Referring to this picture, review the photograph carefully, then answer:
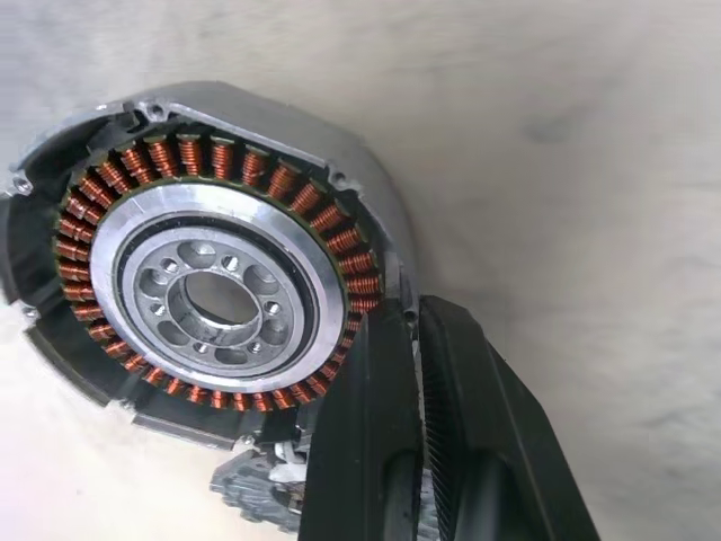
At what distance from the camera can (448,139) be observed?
9.6 centimetres

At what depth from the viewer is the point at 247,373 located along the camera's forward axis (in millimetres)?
110

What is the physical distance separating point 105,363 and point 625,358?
13.8 centimetres

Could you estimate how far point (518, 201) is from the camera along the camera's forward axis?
0.098m

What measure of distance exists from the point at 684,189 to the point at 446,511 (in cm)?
7.7

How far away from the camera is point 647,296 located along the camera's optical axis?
0.101 m

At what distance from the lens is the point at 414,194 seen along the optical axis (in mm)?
107

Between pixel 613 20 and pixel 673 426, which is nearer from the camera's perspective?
pixel 613 20

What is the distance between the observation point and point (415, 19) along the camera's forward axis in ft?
0.280

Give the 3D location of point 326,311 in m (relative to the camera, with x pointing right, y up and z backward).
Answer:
(-0.007, -0.008, -0.097)

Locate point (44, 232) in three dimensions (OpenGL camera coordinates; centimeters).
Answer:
(-7.4, 1.0, -10.3)

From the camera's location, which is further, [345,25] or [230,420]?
[230,420]

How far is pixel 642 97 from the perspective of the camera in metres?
0.081

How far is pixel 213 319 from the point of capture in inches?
4.34

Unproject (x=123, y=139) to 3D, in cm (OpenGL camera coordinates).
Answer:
(-4.9, 2.8, -9.0)

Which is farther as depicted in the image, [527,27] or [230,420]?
[230,420]

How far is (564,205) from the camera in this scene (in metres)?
0.096

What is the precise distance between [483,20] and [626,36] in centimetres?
2.5

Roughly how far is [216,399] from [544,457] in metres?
0.086

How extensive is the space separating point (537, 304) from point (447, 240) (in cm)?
2.8

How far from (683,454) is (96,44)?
19.6cm
